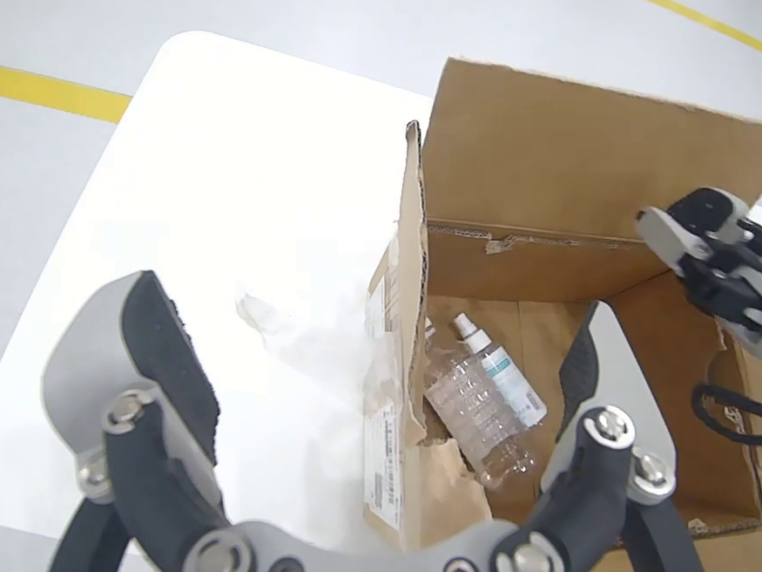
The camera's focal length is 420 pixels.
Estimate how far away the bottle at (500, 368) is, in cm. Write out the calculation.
Real span ≈ 13.6 cm
Edges: (460, 314), (539, 421)
Span in the image = sqrt((539 - 460)^2 + (421 - 314)^2) = 133 px
Distance = focal length * real span / span in the image = 420 * 13.6 / 133 = 42.9 cm
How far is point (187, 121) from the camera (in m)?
0.49
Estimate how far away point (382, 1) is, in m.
1.51
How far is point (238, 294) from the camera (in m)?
0.44
